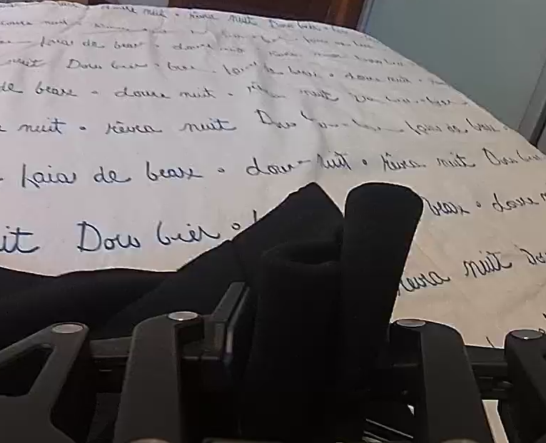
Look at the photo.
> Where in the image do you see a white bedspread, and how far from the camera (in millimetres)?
x=100, y=95, 423 millimetres
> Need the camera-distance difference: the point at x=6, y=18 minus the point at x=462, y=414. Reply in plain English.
461 millimetres more distance.
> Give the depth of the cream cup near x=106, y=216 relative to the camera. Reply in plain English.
The camera can't see the cream cup from here.
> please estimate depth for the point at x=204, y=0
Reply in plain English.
Roughly 2377 millimetres from the viewpoint.
